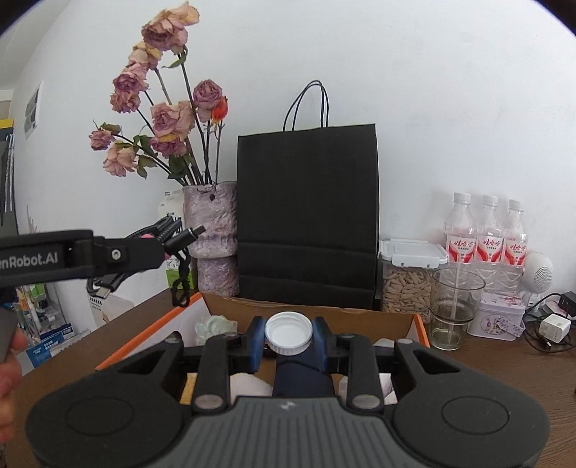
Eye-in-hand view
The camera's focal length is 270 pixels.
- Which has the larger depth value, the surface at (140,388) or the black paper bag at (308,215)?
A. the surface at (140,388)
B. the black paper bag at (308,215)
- B. the black paper bag at (308,215)
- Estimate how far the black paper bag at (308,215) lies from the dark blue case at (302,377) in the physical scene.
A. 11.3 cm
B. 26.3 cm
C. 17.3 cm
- B. 26.3 cm
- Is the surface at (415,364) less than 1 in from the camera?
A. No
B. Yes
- A. No
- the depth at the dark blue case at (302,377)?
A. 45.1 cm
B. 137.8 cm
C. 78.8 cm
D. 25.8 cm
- D. 25.8 cm
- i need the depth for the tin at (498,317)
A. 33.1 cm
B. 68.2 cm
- A. 33.1 cm
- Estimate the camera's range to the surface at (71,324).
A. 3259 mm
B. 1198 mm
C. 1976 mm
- B. 1198 mm
